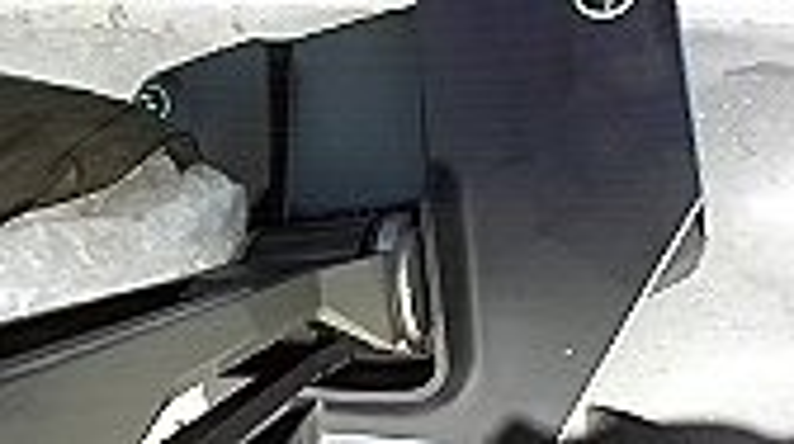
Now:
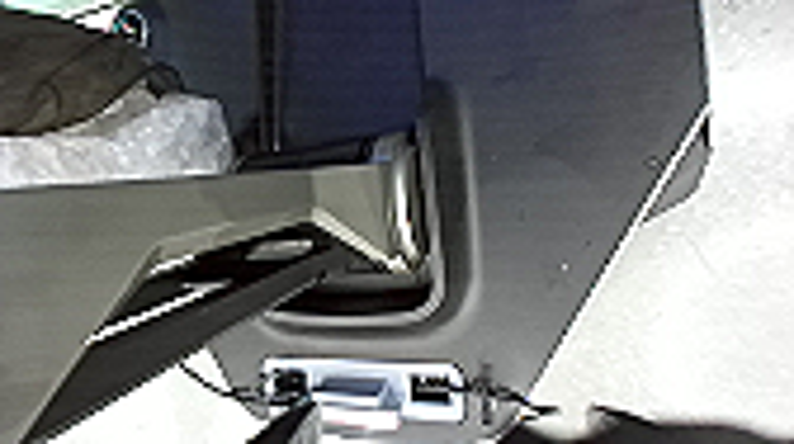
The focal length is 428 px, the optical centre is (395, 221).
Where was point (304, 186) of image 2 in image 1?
[312, 289]
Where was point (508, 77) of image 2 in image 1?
[508, 163]
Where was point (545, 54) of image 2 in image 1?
[543, 142]
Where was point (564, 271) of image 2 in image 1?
[568, 356]
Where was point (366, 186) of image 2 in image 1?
[370, 279]
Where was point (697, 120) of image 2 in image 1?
[692, 209]
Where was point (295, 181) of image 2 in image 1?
[303, 286]
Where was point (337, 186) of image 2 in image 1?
[343, 283]
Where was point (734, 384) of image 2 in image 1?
out of view
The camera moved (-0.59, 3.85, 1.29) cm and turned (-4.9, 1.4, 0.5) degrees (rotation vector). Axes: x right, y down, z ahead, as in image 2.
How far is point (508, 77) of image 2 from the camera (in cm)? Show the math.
In image 1: (508, 163)
Lens distortion: small
Without the rotation = (508, 163) rotated by (4.9, -1.4, -0.5) degrees = (498, 125)
Disparity in y = 125 - 77 = 48 px
Pixels from centre = 125 - 221 = -96 px
Depth = (focal length · move down - pixels from centre · move ahead) / disparity = (428 · 3.85 - (-96) · 1.29) / 48 = (1647.8 - (-123.84)) / 48 = 1771.64 / 48 = 36.9 cm
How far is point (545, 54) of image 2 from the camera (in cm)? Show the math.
In image 1: (543, 142)
Lens distortion: small
Without the rotation = (543, 142) rotated by (4.9, -1.4, -0.5) degrees = (533, 103)
Disparity in y = 103 - 54 = 49 px
Pixels from centre = 103 - 221 = -118 px
Depth = (focal length · move down - pixels from centre · move ahead) / disparity = (428 · 3.85 - (-118) · 1.29) / 49 = (1647.8 - (-152.22)) / 49 = 1800.02 / 49 = 36.7 cm
